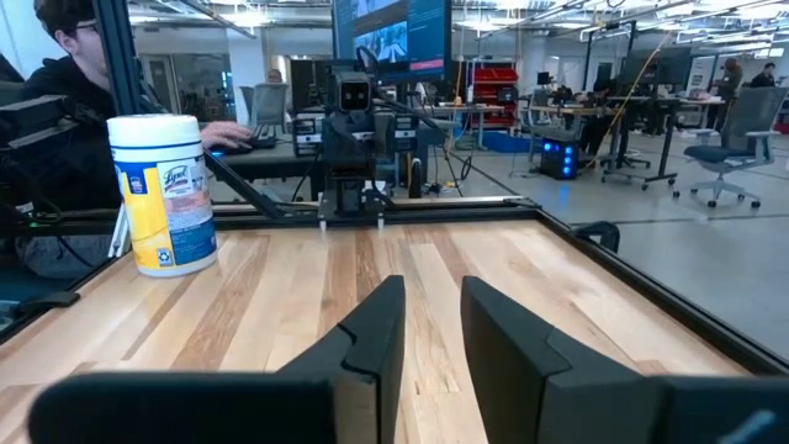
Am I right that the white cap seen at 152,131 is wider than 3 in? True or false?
False
